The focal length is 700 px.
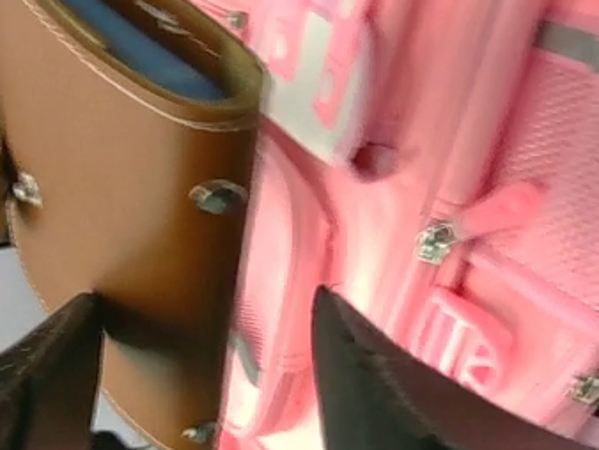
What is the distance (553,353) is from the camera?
233 mm

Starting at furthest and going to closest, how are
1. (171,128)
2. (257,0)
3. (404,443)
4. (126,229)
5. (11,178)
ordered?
(257,0)
(11,178)
(126,229)
(171,128)
(404,443)

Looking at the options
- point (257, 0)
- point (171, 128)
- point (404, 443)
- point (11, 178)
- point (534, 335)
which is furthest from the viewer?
point (257, 0)

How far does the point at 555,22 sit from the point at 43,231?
178mm

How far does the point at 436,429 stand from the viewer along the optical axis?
81 millimetres

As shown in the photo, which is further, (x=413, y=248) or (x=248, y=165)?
(x=413, y=248)

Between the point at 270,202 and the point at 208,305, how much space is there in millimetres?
185

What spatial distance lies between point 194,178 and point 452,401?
47 mm

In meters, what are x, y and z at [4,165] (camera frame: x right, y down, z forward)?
(-0.070, -0.014, 0.159)

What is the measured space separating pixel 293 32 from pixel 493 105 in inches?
4.17

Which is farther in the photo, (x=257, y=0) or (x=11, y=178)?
(x=257, y=0)

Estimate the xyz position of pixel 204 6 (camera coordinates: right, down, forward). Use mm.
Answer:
(-57, -131, 408)

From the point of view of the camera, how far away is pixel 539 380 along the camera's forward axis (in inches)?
9.30

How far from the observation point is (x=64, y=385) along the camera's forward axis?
103mm

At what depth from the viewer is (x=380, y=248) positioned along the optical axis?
0.271 meters

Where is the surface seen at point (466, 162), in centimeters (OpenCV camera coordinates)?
(5.7, -2.2, 24.3)

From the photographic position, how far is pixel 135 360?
146mm

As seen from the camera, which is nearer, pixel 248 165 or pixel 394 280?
pixel 248 165

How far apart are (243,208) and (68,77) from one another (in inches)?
1.44

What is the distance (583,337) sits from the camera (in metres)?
0.226

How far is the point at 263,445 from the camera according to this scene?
0.360 metres

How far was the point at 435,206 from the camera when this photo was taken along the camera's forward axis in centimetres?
25.2

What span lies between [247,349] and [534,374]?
5.19 inches
